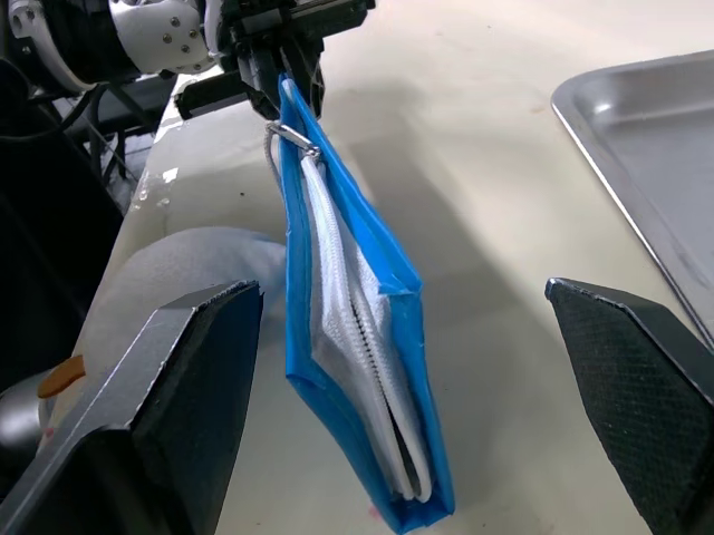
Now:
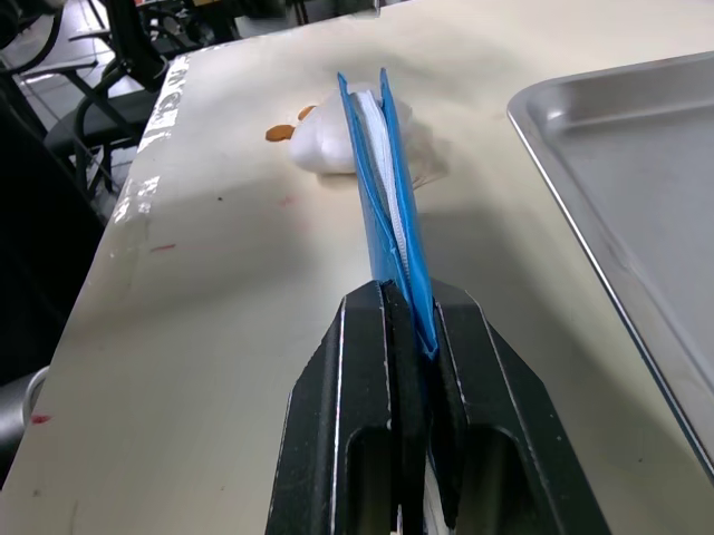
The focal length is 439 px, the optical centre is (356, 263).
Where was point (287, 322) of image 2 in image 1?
hidden
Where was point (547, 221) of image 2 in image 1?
[601, 225]
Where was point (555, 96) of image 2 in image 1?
[602, 88]
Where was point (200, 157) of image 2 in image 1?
[219, 148]
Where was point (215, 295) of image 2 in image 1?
hidden
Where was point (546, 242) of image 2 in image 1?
[602, 248]
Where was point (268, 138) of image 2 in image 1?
hidden
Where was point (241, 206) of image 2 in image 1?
[265, 201]
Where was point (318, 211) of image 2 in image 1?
hidden
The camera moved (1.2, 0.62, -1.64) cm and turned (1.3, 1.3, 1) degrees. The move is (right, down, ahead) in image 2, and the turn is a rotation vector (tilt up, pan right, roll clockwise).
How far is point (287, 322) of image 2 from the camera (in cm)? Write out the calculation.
Match in image 1: hidden, so can't triangulate
Depth by eye ≈ 19.7 cm
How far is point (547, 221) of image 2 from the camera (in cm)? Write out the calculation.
Match in image 1: (601, 225)
Lens distortion: small
With the camera's turn undone = (601, 225) rotated by (-1.3, -1.3, -1) degrees = (587, 231)
Disparity in x = 587 − 547 = 40 px
Pixels from centre = 587 − 356 = 231 px
Depth = (focal length × move right − pixels from centre × move ahead) / disparity = (439 × 1.2 − 231 × (-1.64)) / 40 = (526.8 − (-378.84)) / 40 = 905.64 / 40 = 22.6 cm
